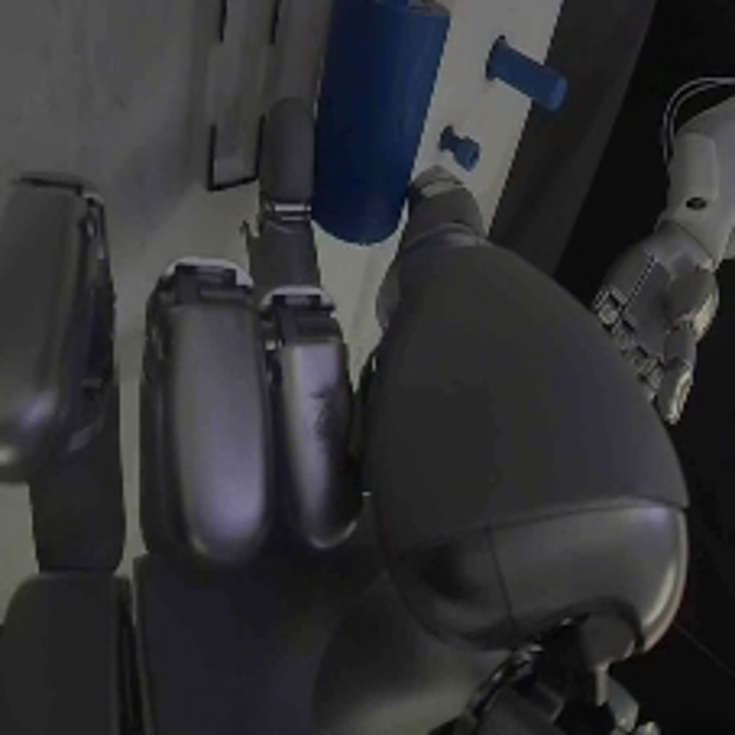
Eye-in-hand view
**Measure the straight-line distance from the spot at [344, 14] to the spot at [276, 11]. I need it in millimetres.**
21 mm

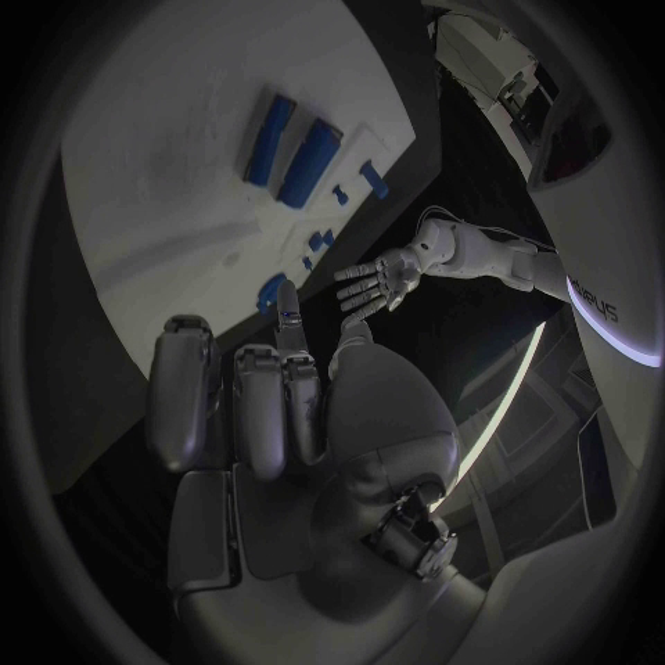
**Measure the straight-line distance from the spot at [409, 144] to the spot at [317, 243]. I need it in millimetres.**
223 mm

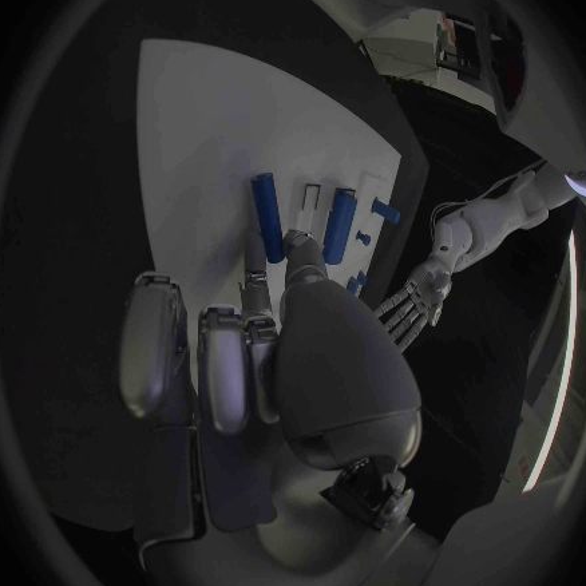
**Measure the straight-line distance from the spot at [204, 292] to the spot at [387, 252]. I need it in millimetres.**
492 mm

